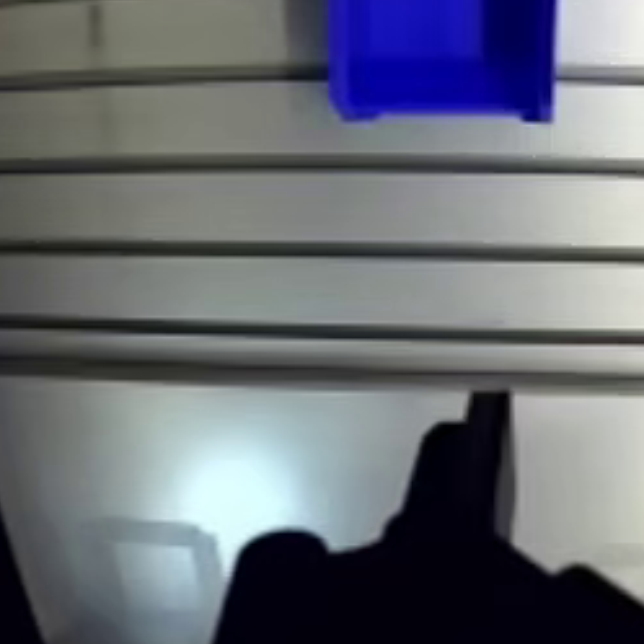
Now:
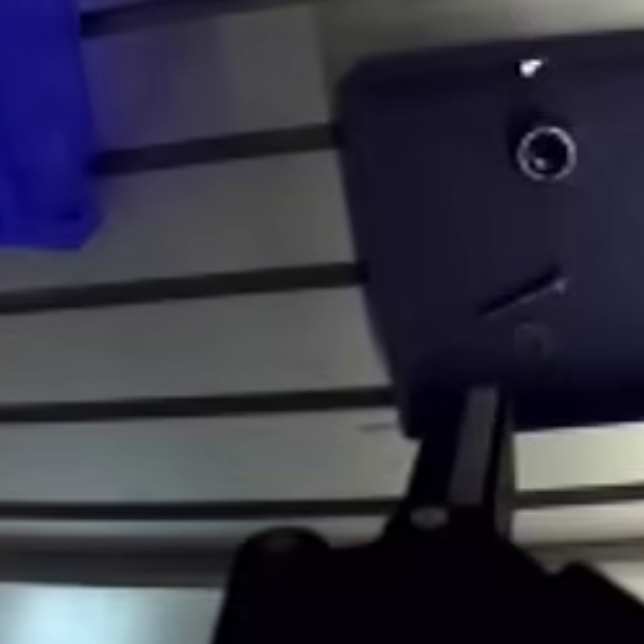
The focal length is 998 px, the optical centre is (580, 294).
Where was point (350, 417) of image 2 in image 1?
out of view
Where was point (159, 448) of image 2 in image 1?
[524, 285]
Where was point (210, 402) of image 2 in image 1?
[573, 252]
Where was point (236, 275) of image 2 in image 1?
[620, 163]
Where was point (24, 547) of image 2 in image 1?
[369, 365]
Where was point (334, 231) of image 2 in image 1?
out of view
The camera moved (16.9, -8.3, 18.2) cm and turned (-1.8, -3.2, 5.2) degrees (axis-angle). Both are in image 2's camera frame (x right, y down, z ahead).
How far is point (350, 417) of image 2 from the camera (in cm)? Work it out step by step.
Same point in image 1: out of view, so can't triangulate
Estimated depth ≈ 36.5 cm
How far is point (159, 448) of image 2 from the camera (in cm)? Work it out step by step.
Same point in image 1: (524, 285)
Lens distortion: too large to triangulate
Estimated depth ≈ 37.1 cm
